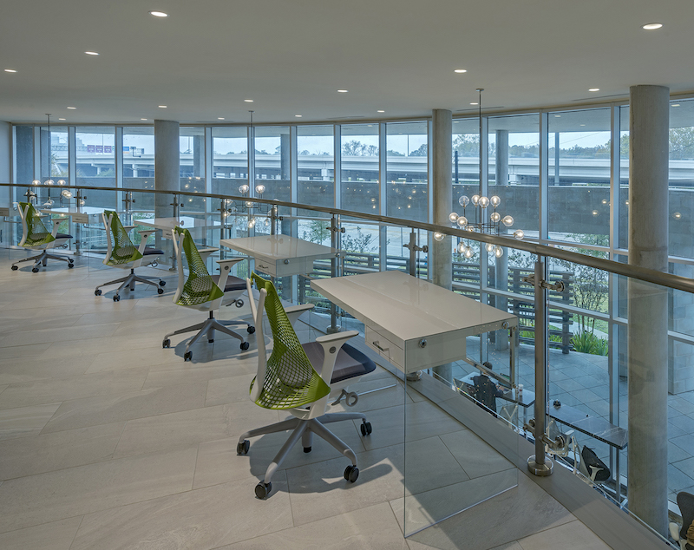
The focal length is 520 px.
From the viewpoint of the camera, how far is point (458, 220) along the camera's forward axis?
884 centimetres

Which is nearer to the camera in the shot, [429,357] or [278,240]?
[429,357]

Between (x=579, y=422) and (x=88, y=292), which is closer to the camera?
(x=579, y=422)

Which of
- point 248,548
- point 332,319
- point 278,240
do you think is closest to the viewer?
point 248,548

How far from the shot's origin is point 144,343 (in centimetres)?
427

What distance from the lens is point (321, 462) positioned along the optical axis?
2531 mm

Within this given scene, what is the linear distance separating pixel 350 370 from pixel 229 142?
12438 millimetres

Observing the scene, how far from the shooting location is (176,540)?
199 cm

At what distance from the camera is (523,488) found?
7.42 feet

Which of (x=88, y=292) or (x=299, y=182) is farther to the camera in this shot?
(x=299, y=182)

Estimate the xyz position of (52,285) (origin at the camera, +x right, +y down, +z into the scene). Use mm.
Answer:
(-3593, 132, 6387)

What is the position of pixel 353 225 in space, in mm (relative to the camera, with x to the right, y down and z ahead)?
(49, -377, 3961)

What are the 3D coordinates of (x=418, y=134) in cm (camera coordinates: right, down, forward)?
(162, -317, 1184)

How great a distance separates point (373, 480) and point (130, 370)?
82.7 inches

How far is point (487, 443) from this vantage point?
2.42m

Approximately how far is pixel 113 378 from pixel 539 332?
276 cm

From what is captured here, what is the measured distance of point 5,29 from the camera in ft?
15.8

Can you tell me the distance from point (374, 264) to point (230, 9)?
8.00ft

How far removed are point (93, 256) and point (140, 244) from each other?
292 cm

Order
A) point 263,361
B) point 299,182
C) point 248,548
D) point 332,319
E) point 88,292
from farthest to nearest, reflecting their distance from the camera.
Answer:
point 299,182
point 88,292
point 332,319
point 263,361
point 248,548

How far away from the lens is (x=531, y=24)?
451 cm

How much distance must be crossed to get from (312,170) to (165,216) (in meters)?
6.49

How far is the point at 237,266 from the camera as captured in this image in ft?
17.9
